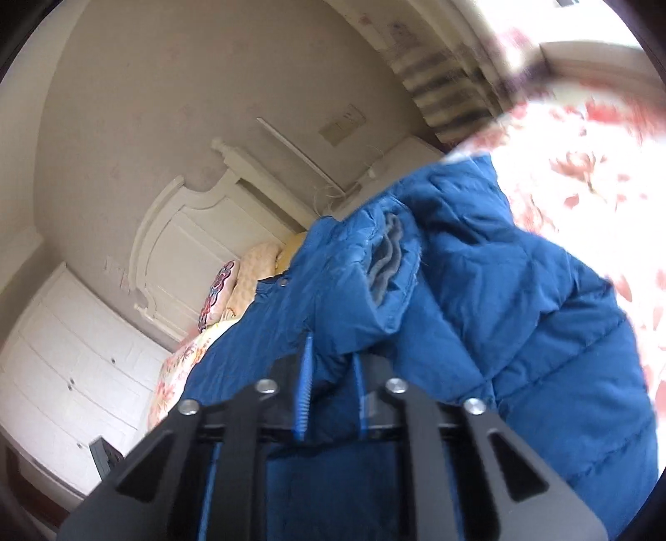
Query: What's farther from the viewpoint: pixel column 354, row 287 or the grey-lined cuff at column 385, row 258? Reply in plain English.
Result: I'd go with the grey-lined cuff at column 385, row 258.
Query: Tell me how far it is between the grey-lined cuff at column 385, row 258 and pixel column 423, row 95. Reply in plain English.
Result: Somewhere around 662 millimeters.
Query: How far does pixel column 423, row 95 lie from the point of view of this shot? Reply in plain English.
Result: The depth is 541 millimeters.
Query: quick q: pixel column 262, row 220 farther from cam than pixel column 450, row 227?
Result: yes
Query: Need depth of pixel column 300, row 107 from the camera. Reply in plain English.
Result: About 816 millimeters from the camera.
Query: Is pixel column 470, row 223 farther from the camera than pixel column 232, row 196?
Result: no
